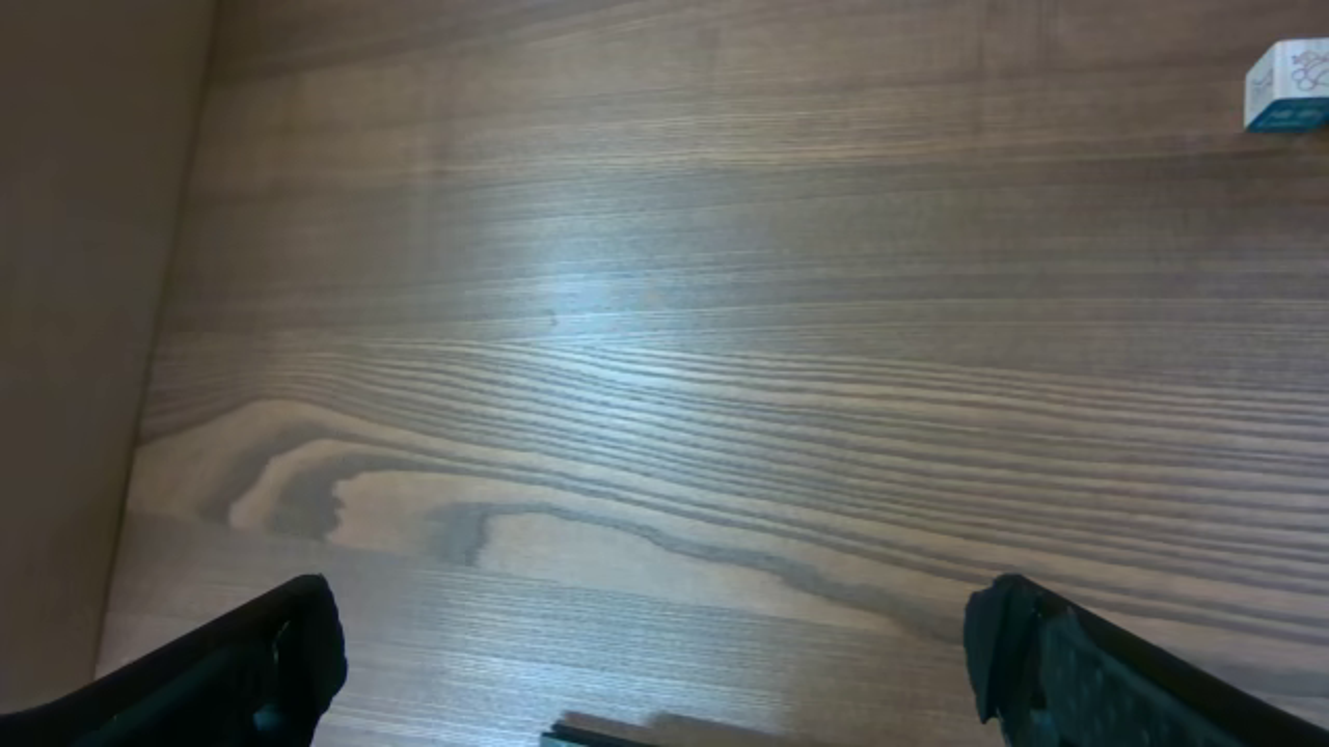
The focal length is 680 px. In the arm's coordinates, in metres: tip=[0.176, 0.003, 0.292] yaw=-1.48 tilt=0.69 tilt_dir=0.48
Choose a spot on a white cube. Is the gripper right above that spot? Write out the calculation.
White cube: pixel (1290, 73)
Going straight down, the gripper lands at: (821, 526)
Error right in the image ≈ 0.230 m
Error up in the image ≈ 0.220 m
Image right, in the arm's axes = (cos(yaw), sin(yaw)) = (cos(-1.48), sin(-1.48)) = (0.091, -0.996)
Image up, in the arm's axes = (-sin(yaw), cos(yaw)) = (0.996, 0.091)
Move = error right × image right + error up × image up = 0.230 × (0.091, -0.996) + 0.220 × (0.996, 0.091) = (0.240, -0.209) m
Target = tip + move = (0.176, 0.003) + (0.240, -0.209) = (0.416, -0.206) m
Distance to move = √(0.240² + (-0.209)²) = 0.318 m
Lined up (within 0.02 m)? 0.318 ≥ 0.02, so no
